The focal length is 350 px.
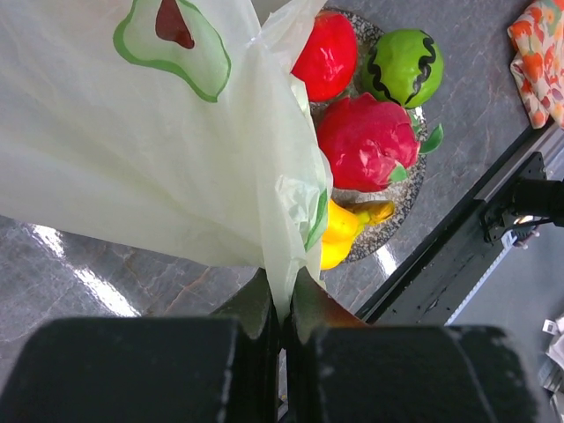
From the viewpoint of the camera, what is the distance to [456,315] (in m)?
0.561

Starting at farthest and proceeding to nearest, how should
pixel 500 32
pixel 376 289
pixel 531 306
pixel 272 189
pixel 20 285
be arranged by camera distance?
pixel 531 306, pixel 500 32, pixel 376 289, pixel 20 285, pixel 272 189

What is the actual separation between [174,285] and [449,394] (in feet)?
1.063

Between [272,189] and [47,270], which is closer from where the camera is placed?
[272,189]

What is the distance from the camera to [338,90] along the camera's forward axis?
31.6 centimetres

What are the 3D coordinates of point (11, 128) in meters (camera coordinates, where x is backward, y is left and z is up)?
(-0.186, 0.150, 0.046)

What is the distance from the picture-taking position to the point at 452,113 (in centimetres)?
50.1

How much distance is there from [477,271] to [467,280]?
27 mm

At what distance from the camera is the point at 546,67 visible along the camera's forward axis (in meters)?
0.566

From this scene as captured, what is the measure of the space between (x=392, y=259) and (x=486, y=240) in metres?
0.219

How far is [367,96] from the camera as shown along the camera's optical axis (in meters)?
0.333

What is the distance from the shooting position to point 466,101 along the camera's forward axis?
20.24 inches

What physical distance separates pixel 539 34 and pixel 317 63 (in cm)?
46.4

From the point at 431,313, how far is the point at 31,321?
50.0 cm

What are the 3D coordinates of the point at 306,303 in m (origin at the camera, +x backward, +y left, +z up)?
(-0.089, -0.005, -0.024)

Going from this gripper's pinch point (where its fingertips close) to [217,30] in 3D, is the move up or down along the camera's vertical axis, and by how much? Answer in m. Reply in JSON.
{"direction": "up", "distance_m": 0.082}

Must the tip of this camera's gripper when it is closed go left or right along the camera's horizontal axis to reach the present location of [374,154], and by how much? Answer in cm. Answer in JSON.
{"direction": "right", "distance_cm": 7.9}

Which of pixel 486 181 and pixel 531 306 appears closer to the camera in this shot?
pixel 486 181

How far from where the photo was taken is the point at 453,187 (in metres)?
0.523

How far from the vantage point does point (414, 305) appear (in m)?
0.506

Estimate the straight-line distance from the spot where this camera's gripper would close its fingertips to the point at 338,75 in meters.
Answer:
0.216

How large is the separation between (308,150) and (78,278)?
26.0cm

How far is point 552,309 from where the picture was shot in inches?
29.29

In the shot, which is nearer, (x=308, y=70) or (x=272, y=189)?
(x=272, y=189)

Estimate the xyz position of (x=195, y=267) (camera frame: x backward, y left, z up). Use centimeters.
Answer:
(-33.4, 8.9, -5.3)

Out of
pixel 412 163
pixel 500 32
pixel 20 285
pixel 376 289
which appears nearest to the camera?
pixel 20 285

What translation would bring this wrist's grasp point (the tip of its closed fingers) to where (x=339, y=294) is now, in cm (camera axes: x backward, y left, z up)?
(-28.3, -6.7, -8.4)
